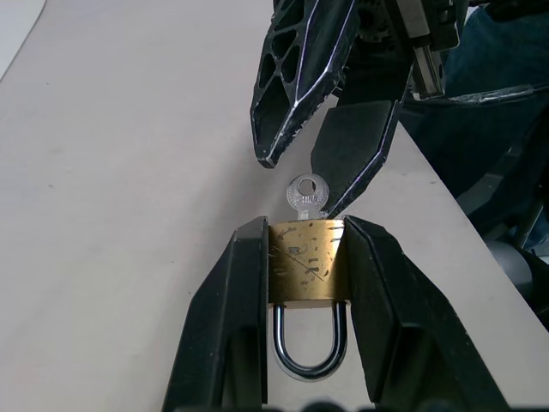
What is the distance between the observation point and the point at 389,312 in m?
0.063

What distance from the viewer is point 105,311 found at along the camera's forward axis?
0.175m

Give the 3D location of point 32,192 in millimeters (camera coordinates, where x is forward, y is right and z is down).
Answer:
(219, -159, -10)

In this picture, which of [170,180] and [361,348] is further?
[170,180]

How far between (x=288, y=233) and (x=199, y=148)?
192 millimetres

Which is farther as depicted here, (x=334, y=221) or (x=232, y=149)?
(x=232, y=149)

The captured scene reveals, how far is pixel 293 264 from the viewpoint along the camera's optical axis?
89mm

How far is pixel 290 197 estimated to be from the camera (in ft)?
0.332

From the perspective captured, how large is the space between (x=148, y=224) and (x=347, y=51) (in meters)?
0.166

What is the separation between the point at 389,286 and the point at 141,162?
0.723 ft

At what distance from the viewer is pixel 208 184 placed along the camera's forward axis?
0.800ft

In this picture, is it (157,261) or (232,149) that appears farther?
(232,149)

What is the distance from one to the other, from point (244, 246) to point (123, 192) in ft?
0.570

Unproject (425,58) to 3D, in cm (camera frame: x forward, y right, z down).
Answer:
(12.5, 5.7, -5.6)

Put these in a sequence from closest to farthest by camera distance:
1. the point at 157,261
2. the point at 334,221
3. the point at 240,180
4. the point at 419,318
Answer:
the point at 419,318, the point at 334,221, the point at 157,261, the point at 240,180

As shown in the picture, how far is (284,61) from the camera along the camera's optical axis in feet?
0.298

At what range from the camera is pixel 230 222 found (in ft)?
0.736

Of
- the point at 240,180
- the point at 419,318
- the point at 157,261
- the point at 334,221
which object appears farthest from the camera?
the point at 240,180

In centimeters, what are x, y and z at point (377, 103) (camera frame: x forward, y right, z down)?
(12.5, 3.8, -3.9)

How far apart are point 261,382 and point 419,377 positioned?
30 millimetres

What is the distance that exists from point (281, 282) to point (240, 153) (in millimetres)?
192

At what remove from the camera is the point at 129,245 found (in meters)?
0.202

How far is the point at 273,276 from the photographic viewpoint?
90 mm
